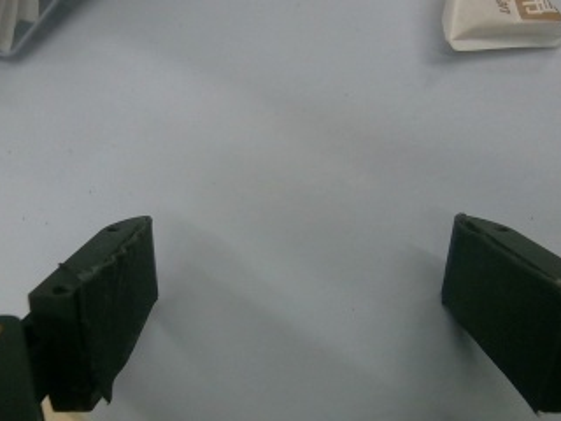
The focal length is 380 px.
Which is the more faraway one, the spot at (27, 160) or the spot at (262, 351)?
the spot at (27, 160)
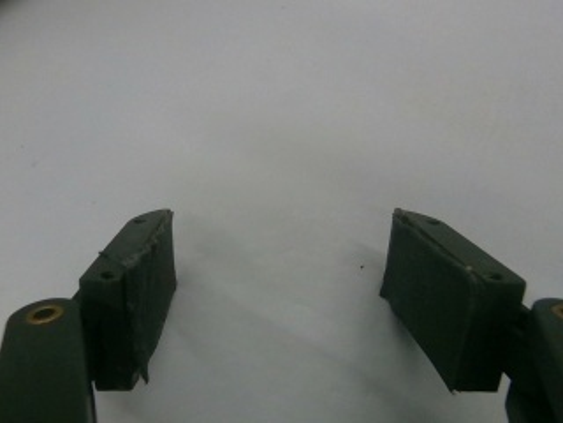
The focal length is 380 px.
Which is the more faraway one, the spot at (424, 96) or the spot at (30, 177)?
the spot at (424, 96)
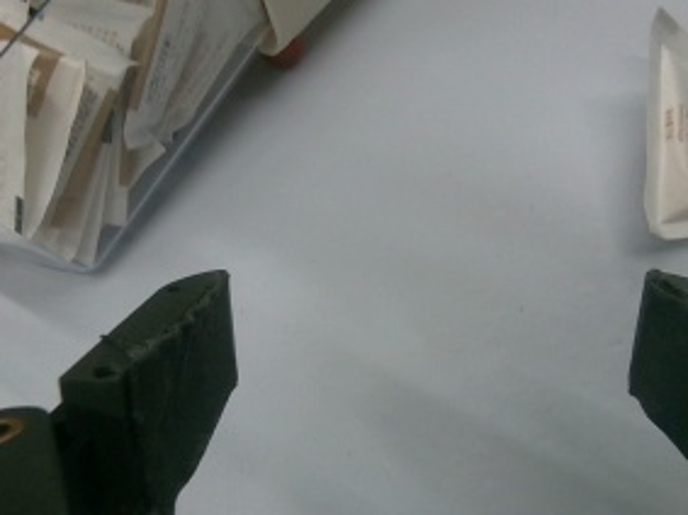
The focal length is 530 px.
Which is the more faraway one, the spot at (1, 129) or the spot at (326, 44)?
the spot at (326, 44)
